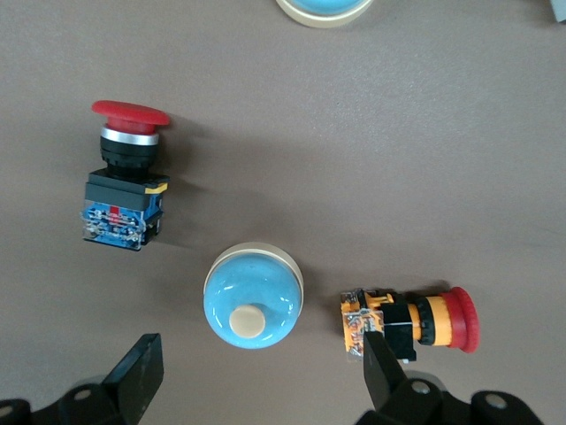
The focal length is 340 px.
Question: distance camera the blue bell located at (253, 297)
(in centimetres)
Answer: Its depth is about 19.1 centimetres.

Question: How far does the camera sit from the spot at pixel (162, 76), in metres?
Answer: 0.196 metres from the camera.

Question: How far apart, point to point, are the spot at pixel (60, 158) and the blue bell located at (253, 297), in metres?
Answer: Somewhere around 0.146 metres.

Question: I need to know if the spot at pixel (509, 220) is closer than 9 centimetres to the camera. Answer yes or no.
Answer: no

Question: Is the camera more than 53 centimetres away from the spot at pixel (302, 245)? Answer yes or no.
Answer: no

